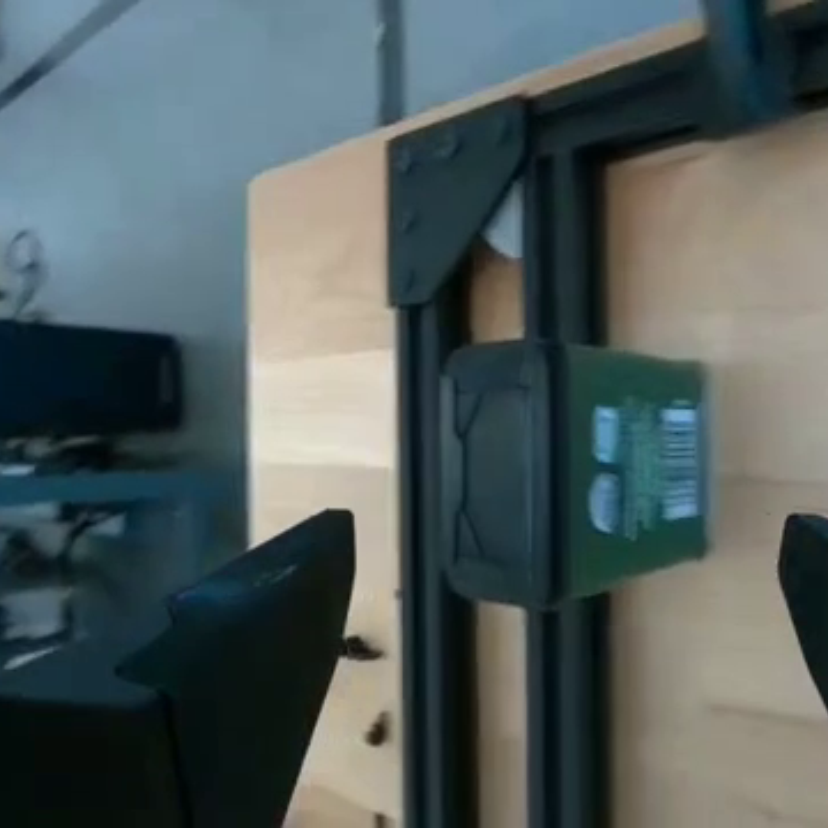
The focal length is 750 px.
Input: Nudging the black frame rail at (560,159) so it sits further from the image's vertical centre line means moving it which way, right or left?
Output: Right.
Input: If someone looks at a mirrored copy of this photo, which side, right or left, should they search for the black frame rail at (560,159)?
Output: Left.
